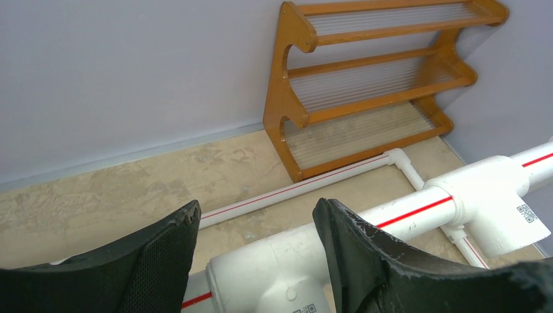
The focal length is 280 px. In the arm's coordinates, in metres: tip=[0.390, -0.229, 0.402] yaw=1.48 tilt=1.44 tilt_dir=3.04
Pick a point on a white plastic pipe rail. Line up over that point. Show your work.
White plastic pipe rail: pixel (267, 277)
Going straight down, the gripper lands at: (247, 305)
Gap right in the image ≈ 0.001 m
Gap up in the image ≈ -0.037 m (measured parallel to the ground, though from here the point appears above the landing spot)
Image right, in the arm's axes = (cos(yaw), sin(yaw)) = (cos(1.48), sin(1.48)) = (0.091, 0.996)
Image up, in the arm's axes = (-sin(yaw), cos(yaw)) = (-0.996, 0.091)
Move = gap right · image right + gap up · image up = 0.001 · (0.091, 0.996) + (-0.037) · (-0.996, 0.091) = (0.037, -0.002) m
Goal = tip + move = (0.390, -0.229) + (0.037, -0.002) = (0.427, -0.231) m
Distance to move = √(0.037² + (-0.002)²) = 0.037 m
Lined up before moving (within 0.02 m)? 0.037 ≥ 0.02, so no
